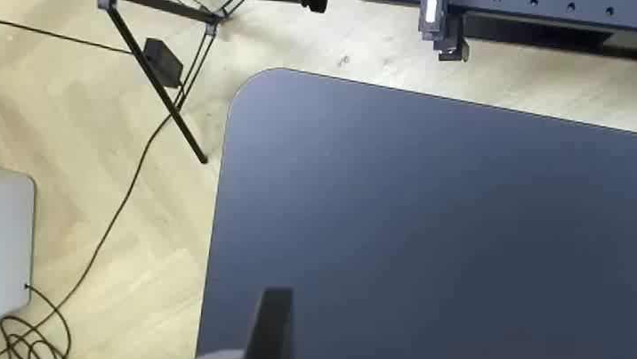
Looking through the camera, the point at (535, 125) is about 0.56 meters away.
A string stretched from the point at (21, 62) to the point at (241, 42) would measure 0.60 meters.
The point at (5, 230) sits 1.67 meters from the camera.
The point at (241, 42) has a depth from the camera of 1.50 meters.
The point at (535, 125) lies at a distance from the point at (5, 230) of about 1.48 meters.
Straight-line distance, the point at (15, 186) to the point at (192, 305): 0.53 meters.
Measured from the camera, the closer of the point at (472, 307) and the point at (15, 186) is the point at (472, 307).
